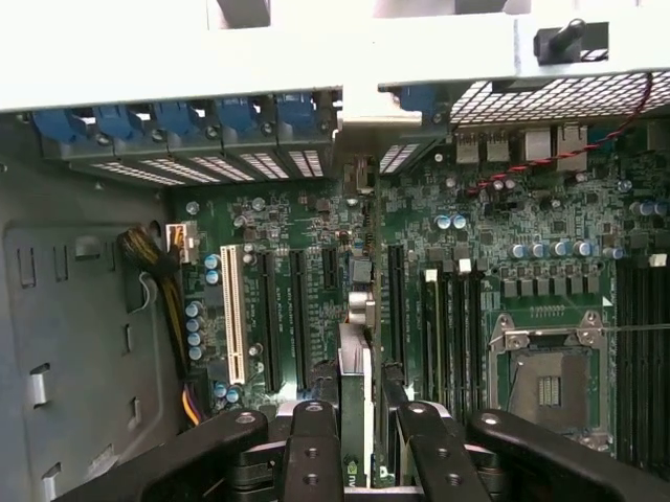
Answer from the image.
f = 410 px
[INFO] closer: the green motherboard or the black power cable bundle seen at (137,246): the black power cable bundle
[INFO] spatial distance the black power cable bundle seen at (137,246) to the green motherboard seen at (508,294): 21.1 centimeters
